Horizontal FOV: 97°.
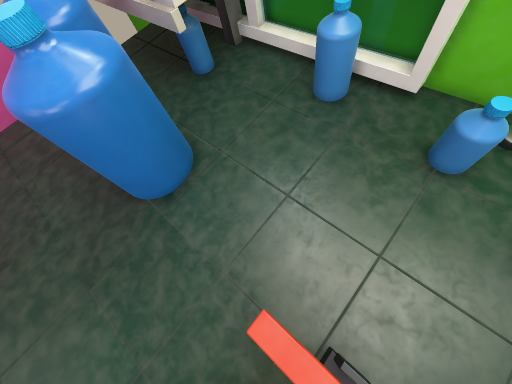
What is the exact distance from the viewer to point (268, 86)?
890 mm

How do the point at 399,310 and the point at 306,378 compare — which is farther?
the point at 399,310

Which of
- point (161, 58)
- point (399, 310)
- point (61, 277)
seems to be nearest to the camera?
point (399, 310)

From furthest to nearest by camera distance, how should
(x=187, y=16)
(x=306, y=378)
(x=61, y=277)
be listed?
(x=187, y=16) → (x=61, y=277) → (x=306, y=378)

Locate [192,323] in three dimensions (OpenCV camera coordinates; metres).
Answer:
(-0.156, 0.323, 0.559)

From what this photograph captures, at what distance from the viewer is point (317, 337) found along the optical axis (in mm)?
503

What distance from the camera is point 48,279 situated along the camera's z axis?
26.78 inches

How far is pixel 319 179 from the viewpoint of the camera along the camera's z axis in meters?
0.673

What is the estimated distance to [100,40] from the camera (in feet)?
1.515

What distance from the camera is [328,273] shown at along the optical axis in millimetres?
556

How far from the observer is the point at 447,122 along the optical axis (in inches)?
26.94

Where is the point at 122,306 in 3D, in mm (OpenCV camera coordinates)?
(-356, 305, 607)

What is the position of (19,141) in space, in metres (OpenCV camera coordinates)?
(-1.047, -0.224, 1.008)

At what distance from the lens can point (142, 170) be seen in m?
0.611

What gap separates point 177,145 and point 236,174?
197 millimetres

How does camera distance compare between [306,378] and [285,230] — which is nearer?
[306,378]

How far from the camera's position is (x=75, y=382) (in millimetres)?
545

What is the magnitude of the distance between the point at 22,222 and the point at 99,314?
494 mm

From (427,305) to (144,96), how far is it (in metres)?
0.790

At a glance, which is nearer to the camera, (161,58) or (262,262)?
(262,262)

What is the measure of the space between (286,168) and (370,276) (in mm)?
367

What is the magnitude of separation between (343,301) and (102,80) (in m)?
0.684

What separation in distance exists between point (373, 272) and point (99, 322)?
0.709 m
